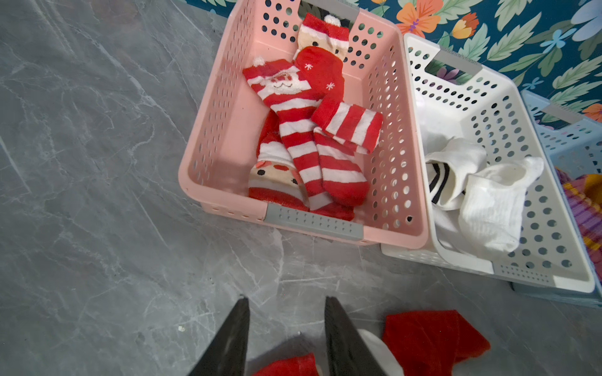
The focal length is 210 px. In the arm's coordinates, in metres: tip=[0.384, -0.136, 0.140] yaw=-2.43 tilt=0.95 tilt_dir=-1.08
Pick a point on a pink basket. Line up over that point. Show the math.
Pink basket: at (201, 146)
Spot straight below the gripper: (254, 303)
Gap right in the picture ≈ -0.061 m
Gap up in the picture ≈ 0.110 m
Picture right, in the arm's axes = (cos(yaw), sin(yaw)) = (cos(-2.43), sin(-2.43)) = (-0.757, -0.653)
Picture up, in the arm's axes = (-sin(yaw), cos(yaw)) = (0.653, -0.757)
Move = gap right × picture right + gap up × picture up = -0.061 × (-0.757, -0.653) + 0.110 × (0.653, -0.757) = (0.118, -0.043) m
Goal = tip + move = (0.384, -0.136) + (0.118, -0.043) = (0.502, -0.179) m
Length of the move = √(0.118² + (-0.043)²) = 0.126 m
Lined up to begin with (within 0.02 m)? 0.126 ≥ 0.02, so no
